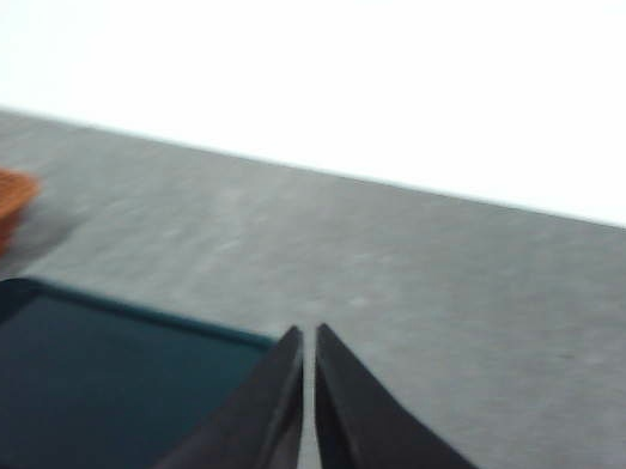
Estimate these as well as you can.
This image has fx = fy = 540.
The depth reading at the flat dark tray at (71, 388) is 15.3 inches.
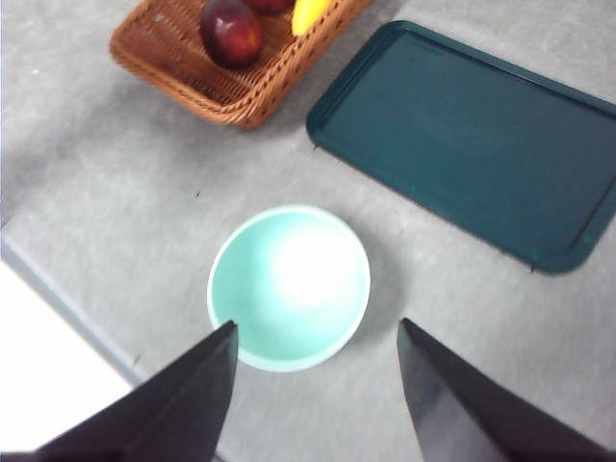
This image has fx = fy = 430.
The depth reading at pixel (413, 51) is 16.9 inches.
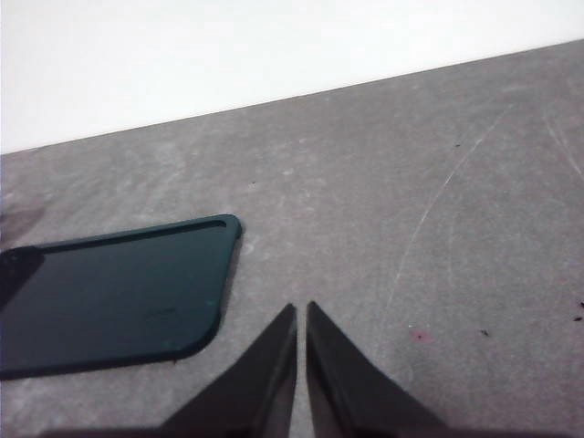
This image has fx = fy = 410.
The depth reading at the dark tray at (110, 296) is 13.4 inches.
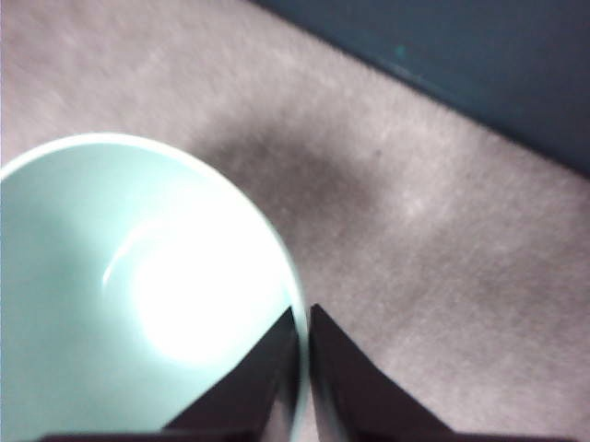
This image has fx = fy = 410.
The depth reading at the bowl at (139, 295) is 6.7 inches.
